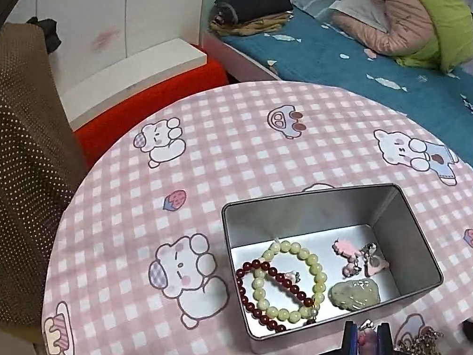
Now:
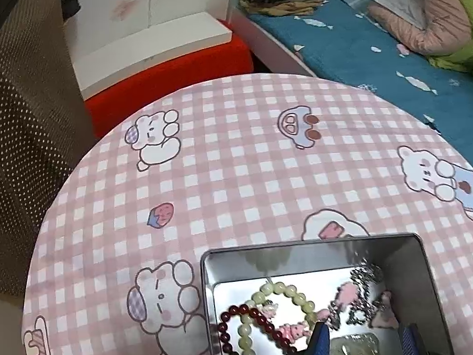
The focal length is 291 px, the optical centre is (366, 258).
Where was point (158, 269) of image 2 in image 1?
[176, 243]
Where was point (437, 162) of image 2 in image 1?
[410, 140]
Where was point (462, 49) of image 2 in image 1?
[426, 46]
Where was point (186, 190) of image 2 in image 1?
[195, 178]
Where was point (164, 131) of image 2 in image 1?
[169, 134]
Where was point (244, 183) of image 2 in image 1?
[245, 169]
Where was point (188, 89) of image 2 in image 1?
[185, 100]
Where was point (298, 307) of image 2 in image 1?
[303, 261]
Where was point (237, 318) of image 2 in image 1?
[250, 274]
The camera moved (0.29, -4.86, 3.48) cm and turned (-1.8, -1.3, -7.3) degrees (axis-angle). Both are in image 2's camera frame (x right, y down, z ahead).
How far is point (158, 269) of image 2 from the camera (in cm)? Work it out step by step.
Match in image 1: (176, 243)
Lens distortion: too large to triangulate
Estimated depth ≈ 18.0 cm
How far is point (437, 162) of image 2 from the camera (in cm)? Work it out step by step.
Match in image 1: (410, 140)
Lens distortion: too large to triangulate
Estimated depth ≈ 34.3 cm
